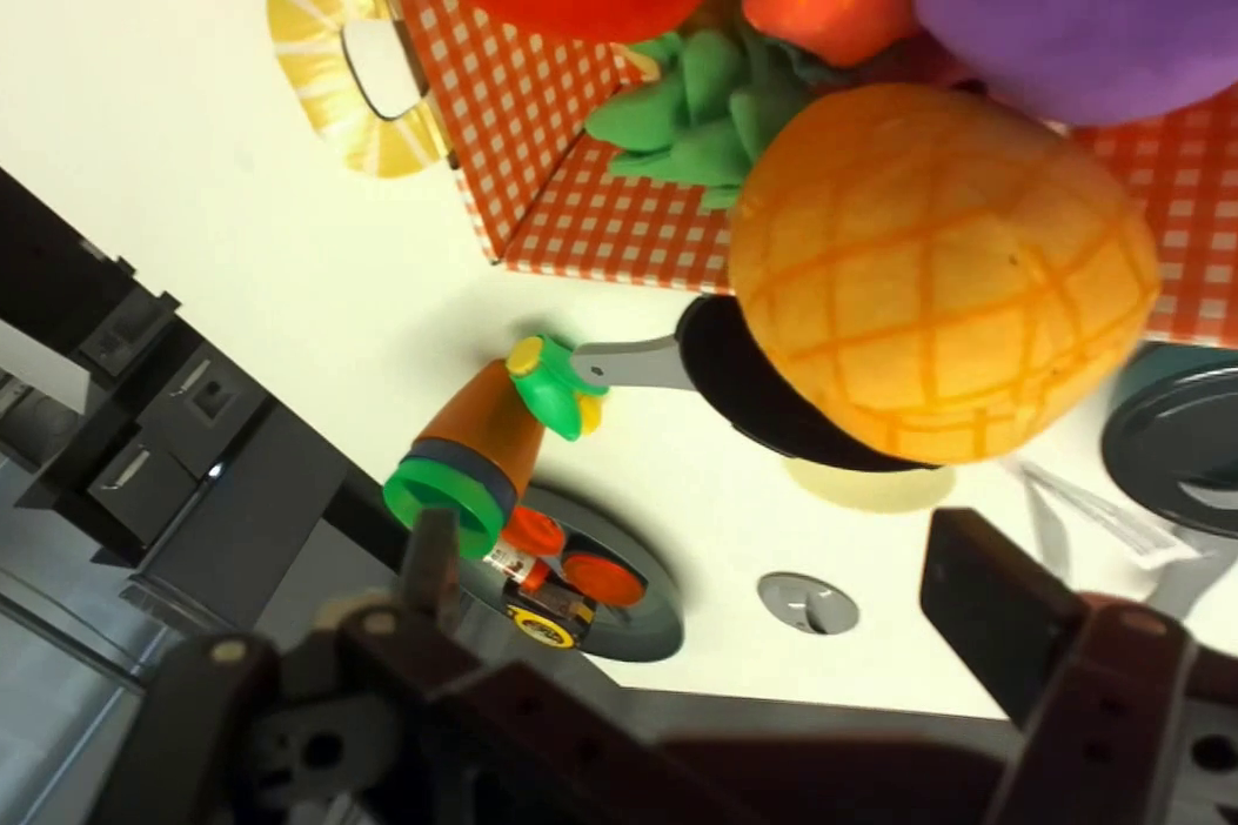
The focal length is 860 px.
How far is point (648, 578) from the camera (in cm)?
63.9
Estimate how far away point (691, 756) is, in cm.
9.1
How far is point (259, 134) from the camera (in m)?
0.507
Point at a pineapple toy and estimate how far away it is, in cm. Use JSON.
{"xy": [941, 272], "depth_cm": 17.9}
